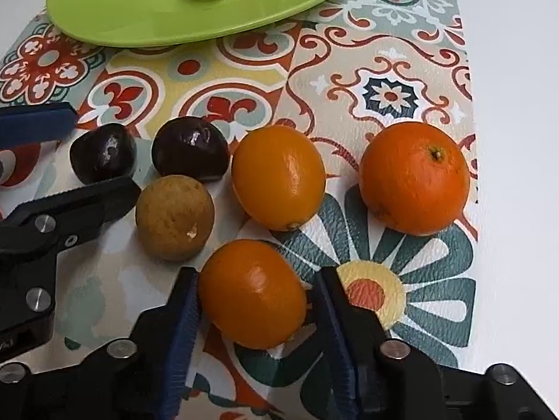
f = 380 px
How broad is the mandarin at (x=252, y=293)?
~0.030 metres
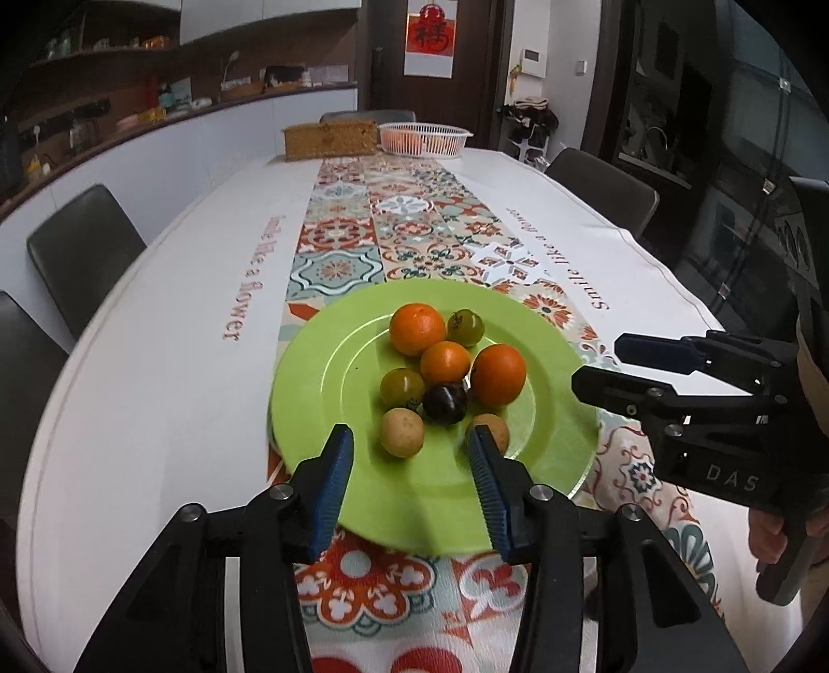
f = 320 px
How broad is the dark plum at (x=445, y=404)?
~0.027 metres
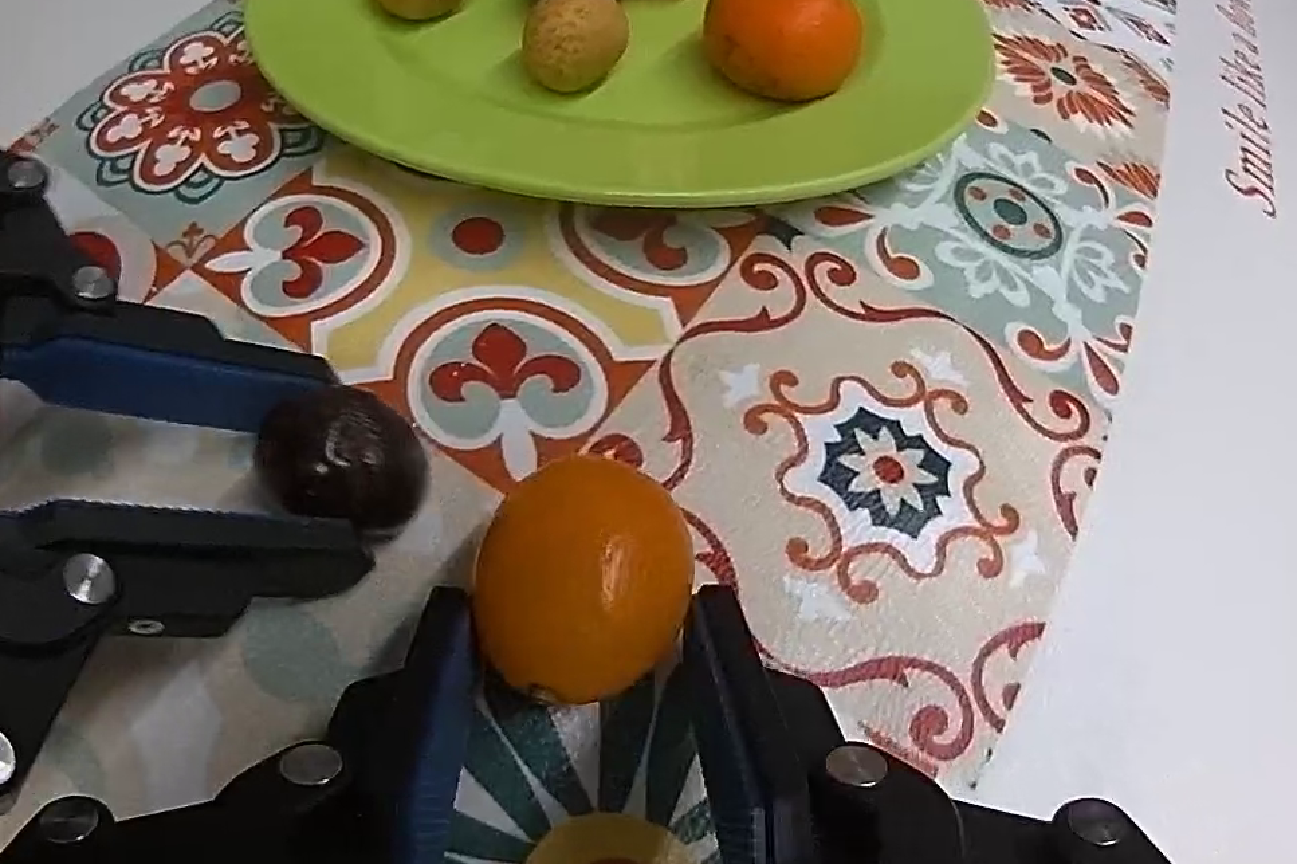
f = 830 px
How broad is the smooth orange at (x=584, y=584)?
~0.032 metres
